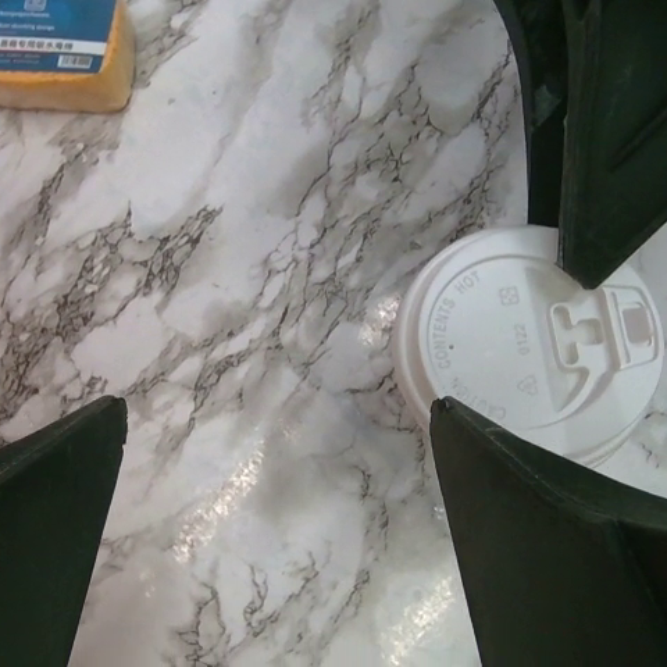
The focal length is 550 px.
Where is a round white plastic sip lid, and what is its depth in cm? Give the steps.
Location: (556, 360)
Opposite edges: (400, 306), (661, 368)
Span in the image = √((661 − 400)² + (368 − 306)²) = 268 px
Real span ≈ 8.6 cm
Distance = focal length × real span ÷ span in the image = 550 × 8.6 ÷ 268 = 17.6 cm
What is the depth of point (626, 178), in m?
0.16
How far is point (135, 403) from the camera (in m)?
0.31
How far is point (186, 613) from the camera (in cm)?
29.0
